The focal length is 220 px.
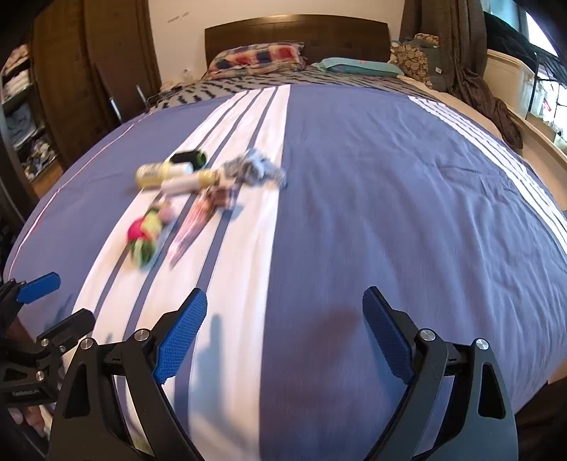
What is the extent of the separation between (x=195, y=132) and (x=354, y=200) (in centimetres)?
37.5

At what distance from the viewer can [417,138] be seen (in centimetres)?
32.4

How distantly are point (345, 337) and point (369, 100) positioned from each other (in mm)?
607

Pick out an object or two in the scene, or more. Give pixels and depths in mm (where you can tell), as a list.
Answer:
- white tube (186,183): 230 mm
- yellow bottle (153,174): 241 mm
- dark garment (489,103)
- wooden wardrobe (89,71)
- bed (390,213): 177 mm
- long pinkish wrapper (193,225): 194 mm

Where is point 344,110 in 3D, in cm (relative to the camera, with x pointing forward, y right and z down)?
(41.4, 13.5, -27.2)

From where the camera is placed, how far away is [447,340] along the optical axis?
0.317 ft

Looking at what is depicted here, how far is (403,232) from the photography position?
160 mm

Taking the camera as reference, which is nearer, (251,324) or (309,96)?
(251,324)

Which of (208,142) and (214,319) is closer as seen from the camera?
(214,319)

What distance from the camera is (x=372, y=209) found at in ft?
0.60

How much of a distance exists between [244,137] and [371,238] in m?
0.27

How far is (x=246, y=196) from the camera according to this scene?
0.22m

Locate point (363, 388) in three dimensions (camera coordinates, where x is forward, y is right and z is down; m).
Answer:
(0.092, 0.044, 0.085)

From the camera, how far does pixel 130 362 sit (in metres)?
0.05

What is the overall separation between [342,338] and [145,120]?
2.925ft

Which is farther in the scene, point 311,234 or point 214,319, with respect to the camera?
point 311,234

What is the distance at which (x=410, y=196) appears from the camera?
0.622 ft

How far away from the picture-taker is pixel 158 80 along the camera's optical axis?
4.758 feet
